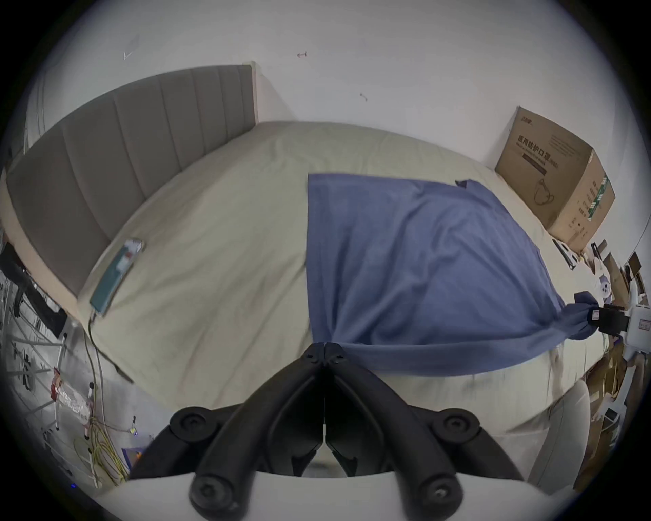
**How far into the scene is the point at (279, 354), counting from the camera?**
187 mm

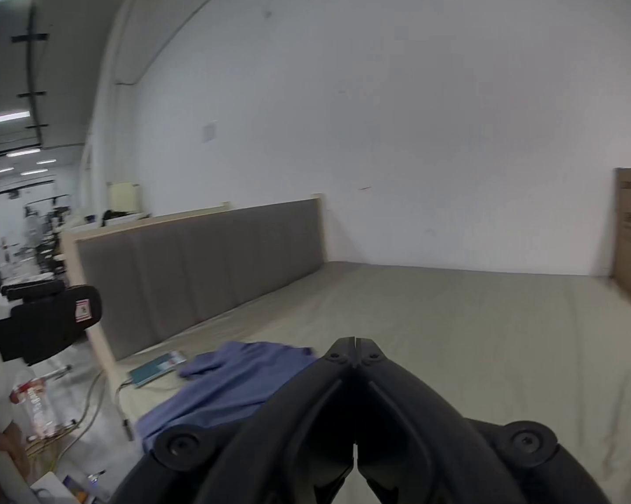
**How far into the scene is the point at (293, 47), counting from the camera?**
1245 mm

